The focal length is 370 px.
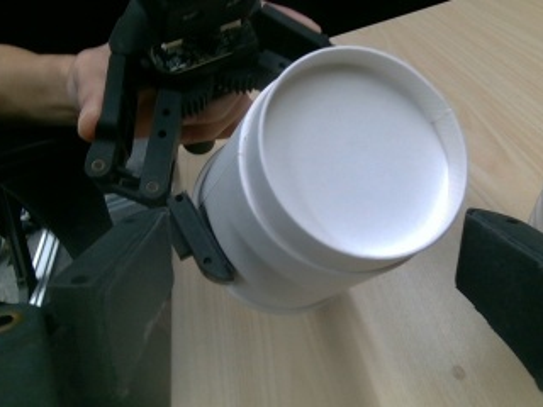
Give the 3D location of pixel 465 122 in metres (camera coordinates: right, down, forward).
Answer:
(0.161, -0.067, 0.300)

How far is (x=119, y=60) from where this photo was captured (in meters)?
0.154

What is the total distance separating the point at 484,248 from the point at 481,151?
22.5 cm

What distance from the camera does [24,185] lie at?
0.375 metres

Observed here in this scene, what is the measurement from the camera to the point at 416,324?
19.9 cm

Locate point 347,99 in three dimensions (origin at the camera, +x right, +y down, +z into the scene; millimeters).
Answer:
(20, -28, 98)

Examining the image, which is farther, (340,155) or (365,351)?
(365,351)

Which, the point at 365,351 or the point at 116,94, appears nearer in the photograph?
the point at 116,94

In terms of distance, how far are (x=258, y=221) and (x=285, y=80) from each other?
1.41 inches

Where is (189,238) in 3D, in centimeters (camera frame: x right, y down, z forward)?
(-3.0, 1.3, 13.7)

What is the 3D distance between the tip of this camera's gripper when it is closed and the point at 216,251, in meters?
0.040

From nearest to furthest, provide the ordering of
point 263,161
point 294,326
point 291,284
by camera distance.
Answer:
point 263,161
point 291,284
point 294,326

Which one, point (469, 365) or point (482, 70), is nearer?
point (469, 365)

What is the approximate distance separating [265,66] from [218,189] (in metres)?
0.075

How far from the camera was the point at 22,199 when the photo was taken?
0.390 m

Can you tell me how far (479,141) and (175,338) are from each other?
0.860ft

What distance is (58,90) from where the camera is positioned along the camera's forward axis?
0.292m

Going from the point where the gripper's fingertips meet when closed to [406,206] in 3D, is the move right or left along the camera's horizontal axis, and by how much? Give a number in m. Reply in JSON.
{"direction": "right", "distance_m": 0.024}

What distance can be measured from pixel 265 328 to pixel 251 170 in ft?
0.502

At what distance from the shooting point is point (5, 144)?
34.4 centimetres

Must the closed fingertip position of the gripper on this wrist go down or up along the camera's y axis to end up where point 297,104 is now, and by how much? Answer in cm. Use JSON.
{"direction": "up", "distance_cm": 3.1}

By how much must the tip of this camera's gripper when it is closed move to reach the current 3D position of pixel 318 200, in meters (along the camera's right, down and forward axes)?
(0.000, -0.007, -0.021)

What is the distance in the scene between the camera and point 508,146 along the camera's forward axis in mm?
270

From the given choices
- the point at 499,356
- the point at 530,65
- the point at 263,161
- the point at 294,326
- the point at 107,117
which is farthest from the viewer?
the point at 530,65

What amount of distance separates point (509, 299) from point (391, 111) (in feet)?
0.182

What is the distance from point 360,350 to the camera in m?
0.198

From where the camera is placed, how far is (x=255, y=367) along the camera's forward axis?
206 mm
